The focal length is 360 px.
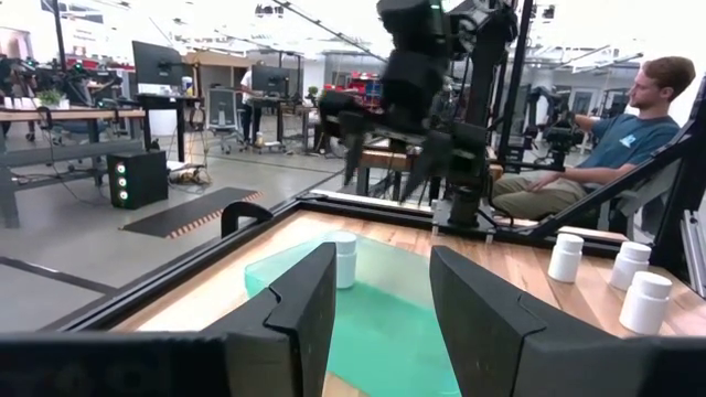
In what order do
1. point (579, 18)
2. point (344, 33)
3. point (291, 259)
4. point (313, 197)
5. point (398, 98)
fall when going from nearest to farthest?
1. point (398, 98)
2. point (291, 259)
3. point (313, 197)
4. point (579, 18)
5. point (344, 33)

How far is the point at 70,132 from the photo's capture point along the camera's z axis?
11.475ft

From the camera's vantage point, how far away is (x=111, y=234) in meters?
2.701

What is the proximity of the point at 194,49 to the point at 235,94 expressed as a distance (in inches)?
35.10

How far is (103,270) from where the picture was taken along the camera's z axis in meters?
2.168

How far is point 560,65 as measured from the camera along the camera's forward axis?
452.3 centimetres

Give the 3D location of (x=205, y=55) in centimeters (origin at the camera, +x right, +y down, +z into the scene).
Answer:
(-217.3, -211.5, 515.1)

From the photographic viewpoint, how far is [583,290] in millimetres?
553

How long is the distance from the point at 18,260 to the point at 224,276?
2.584 meters

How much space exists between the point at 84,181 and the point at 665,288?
196.37 inches

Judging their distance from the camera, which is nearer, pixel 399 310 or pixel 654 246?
pixel 399 310

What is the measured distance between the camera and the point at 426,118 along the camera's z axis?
15.24 inches

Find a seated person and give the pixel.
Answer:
(618, 139)

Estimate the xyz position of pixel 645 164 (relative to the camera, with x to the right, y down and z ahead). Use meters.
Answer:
(0.509, -0.064, 0.619)

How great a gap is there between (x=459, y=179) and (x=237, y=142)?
5473 mm

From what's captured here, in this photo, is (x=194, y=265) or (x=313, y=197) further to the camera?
(x=313, y=197)

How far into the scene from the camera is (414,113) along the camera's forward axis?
0.381 meters

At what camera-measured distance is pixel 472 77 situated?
0.669 m
